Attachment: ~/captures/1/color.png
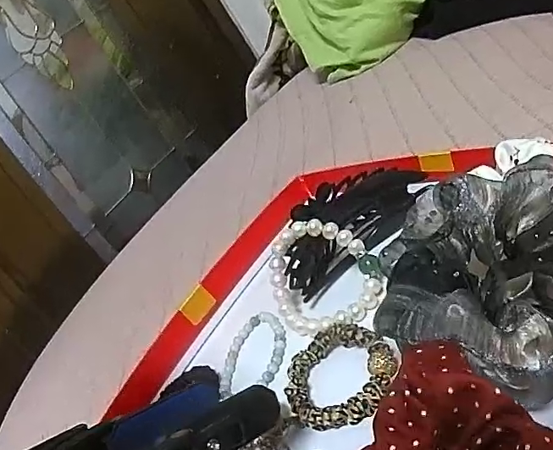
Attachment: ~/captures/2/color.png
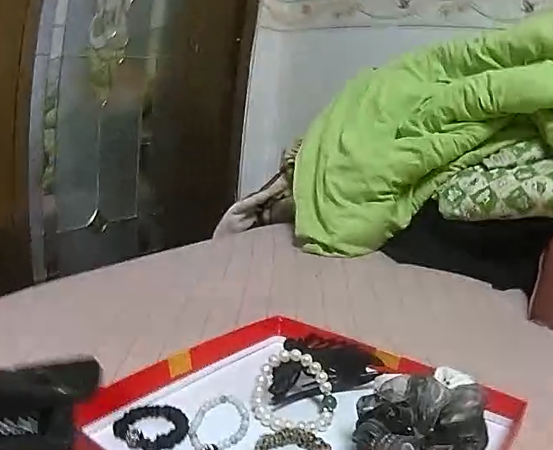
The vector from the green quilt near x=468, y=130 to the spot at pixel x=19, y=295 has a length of 0.739 metres.
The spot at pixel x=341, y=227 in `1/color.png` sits 0.303 metres from the camera.
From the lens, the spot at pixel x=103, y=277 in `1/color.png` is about 0.677 metres away.
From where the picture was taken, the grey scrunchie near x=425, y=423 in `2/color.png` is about 0.309 metres away.
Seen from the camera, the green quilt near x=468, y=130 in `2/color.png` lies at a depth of 0.834 metres.
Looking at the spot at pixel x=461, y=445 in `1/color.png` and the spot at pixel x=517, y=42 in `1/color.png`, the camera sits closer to the spot at pixel x=461, y=445 in `1/color.png`.
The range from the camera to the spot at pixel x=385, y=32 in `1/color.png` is 0.662 metres.
